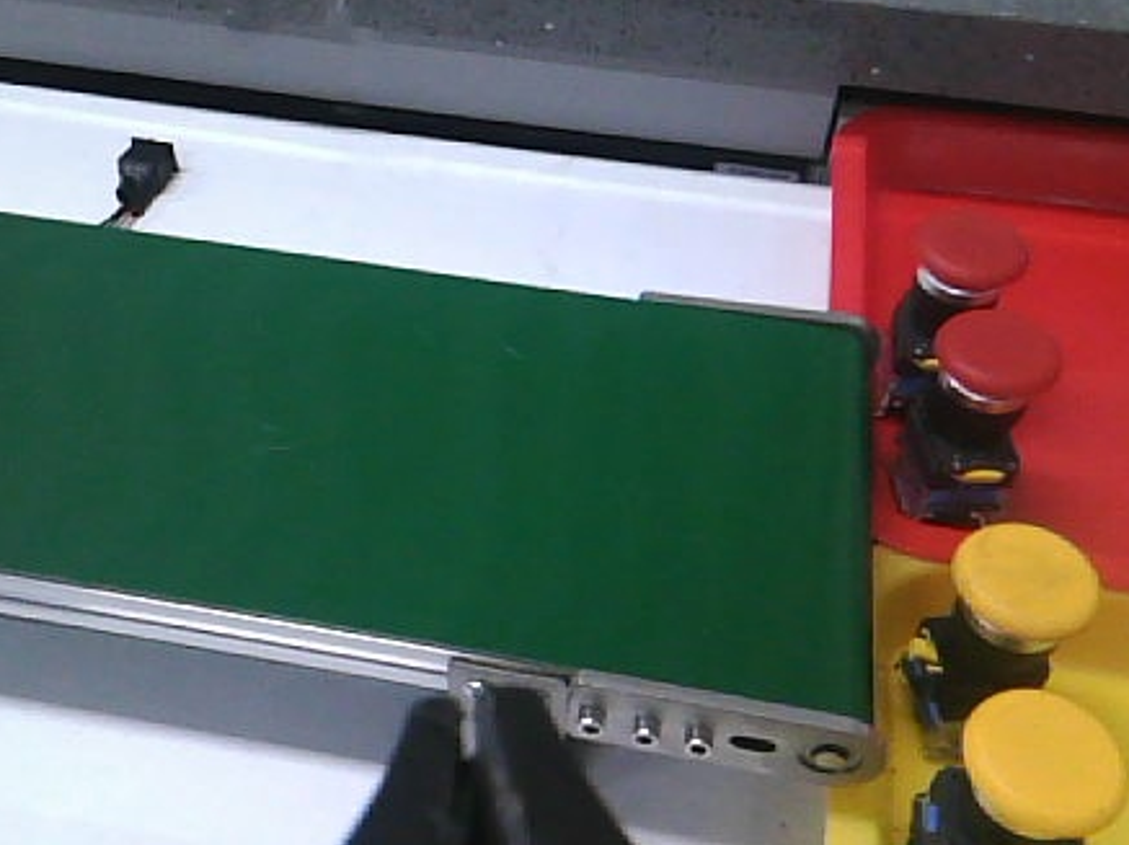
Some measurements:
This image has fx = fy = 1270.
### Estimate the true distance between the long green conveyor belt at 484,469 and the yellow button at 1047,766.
As the crow flies, the long green conveyor belt at 484,469 to the yellow button at 1047,766 is 6.6 in.

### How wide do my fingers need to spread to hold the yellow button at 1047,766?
The width across the yellow button at 1047,766 works out to 1.4 in.

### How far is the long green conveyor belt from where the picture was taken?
The long green conveyor belt lies at roughly 15.0 in from the camera.

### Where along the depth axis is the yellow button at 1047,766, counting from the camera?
The scene depth at the yellow button at 1047,766 is 11.9 in.

